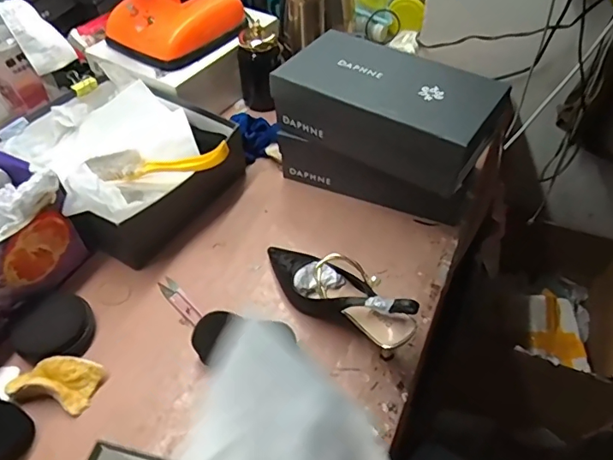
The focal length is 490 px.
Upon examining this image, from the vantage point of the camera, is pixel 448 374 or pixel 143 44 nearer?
pixel 143 44

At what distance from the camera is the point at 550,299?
107.0 cm

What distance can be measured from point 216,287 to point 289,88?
0.298 metres

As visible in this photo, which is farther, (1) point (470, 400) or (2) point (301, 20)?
(1) point (470, 400)

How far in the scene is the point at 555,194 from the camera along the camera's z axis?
1169 mm

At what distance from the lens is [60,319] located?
2.030ft

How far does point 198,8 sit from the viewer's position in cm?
86.5

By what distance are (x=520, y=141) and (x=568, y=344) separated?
0.450 m

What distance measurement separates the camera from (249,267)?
0.720 metres

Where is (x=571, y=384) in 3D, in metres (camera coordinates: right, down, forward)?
(0.499, 0.290, 0.917)

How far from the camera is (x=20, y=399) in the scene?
57.9 cm

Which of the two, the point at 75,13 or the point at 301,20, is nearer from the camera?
the point at 301,20

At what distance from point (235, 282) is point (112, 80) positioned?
0.419 metres

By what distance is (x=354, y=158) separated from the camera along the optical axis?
2.353 feet

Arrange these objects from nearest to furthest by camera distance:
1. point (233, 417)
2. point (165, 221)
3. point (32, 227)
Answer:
point (233, 417) < point (32, 227) < point (165, 221)

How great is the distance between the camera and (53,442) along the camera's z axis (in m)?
0.560

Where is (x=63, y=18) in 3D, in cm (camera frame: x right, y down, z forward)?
(-51.9, -45.2, 107.2)

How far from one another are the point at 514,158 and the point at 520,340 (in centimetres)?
42.2

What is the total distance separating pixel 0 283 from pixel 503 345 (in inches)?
36.46

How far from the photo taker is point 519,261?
1211mm

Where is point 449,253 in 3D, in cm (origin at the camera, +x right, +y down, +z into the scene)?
(21.2, 3.4, 72.4)

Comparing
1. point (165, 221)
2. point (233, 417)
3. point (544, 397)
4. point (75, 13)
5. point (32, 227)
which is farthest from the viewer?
point (75, 13)

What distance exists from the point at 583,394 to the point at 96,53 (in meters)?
1.090
